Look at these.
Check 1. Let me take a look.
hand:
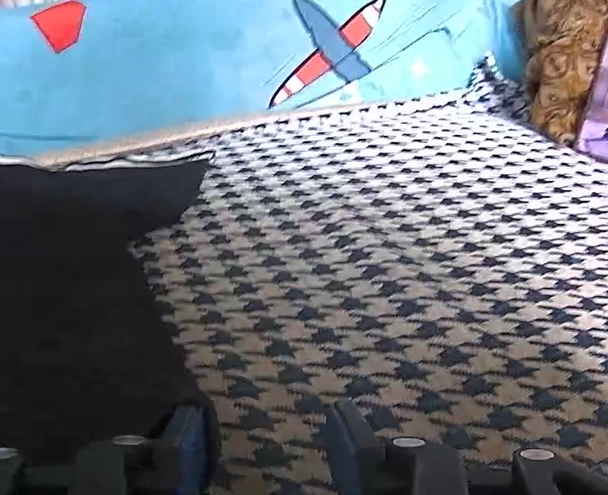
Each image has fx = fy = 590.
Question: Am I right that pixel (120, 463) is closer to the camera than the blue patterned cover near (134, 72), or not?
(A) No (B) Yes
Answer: (B) Yes

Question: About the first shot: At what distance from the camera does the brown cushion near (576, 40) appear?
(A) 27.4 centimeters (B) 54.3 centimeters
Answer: (B) 54.3 centimeters

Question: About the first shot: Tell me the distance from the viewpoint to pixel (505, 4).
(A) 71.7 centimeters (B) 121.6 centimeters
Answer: (A) 71.7 centimeters

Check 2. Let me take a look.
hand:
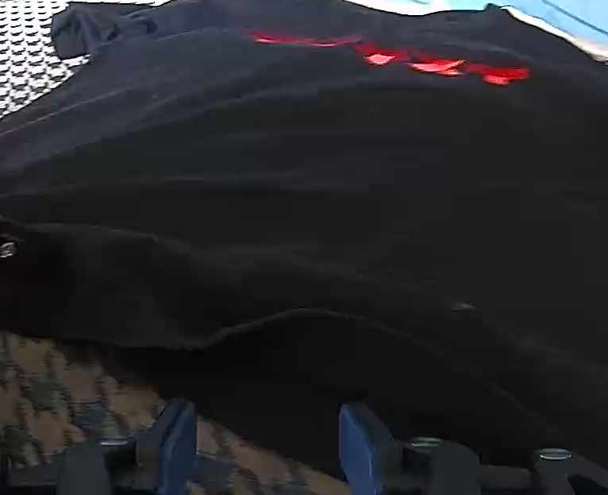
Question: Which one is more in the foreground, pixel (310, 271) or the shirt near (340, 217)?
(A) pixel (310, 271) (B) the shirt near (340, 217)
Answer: (A) pixel (310, 271)

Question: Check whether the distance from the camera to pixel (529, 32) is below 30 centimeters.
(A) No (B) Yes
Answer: (A) No

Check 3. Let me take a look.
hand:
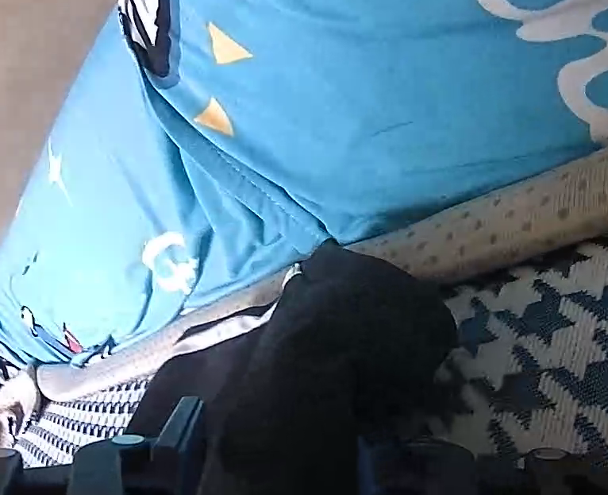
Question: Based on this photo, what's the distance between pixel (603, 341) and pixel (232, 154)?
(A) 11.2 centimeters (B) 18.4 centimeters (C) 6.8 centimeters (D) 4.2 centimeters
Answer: (B) 18.4 centimeters

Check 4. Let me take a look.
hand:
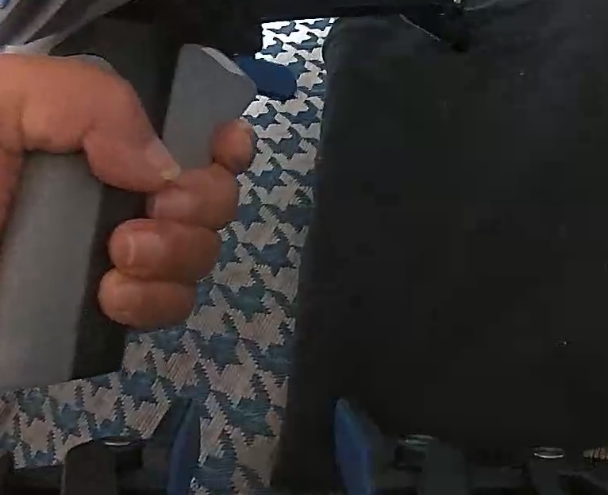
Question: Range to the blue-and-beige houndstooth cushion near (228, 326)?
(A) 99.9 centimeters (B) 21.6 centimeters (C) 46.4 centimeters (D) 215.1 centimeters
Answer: (B) 21.6 centimeters

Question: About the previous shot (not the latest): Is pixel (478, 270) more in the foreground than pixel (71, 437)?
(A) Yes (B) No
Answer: (A) Yes

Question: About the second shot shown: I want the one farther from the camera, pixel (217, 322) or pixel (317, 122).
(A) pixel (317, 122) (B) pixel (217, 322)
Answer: (A) pixel (317, 122)

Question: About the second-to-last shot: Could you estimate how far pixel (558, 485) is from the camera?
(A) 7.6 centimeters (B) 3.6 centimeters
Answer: (A) 7.6 centimeters

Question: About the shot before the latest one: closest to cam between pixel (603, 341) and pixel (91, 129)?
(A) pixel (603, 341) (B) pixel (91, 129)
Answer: (A) pixel (603, 341)

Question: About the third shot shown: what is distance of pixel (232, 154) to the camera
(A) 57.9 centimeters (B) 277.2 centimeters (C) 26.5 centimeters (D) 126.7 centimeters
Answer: (C) 26.5 centimeters

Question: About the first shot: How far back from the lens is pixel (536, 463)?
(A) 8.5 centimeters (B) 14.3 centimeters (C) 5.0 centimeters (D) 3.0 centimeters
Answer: (A) 8.5 centimeters

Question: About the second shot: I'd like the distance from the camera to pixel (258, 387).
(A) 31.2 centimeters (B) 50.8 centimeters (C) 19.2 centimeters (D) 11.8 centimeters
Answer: (C) 19.2 centimeters

